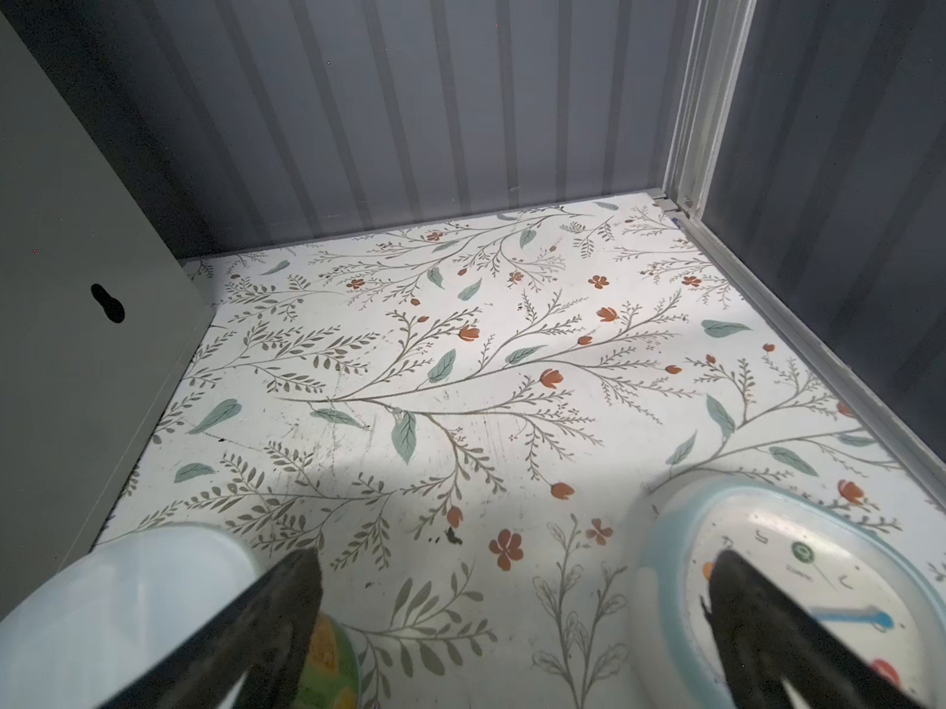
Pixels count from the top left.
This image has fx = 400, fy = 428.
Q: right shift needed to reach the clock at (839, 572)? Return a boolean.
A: true
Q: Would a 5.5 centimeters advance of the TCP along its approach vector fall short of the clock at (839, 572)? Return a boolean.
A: false
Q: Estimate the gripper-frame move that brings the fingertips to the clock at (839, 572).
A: right by 12.6 centimeters; down by 5.3 centimeters; forward by 3.6 centimeters
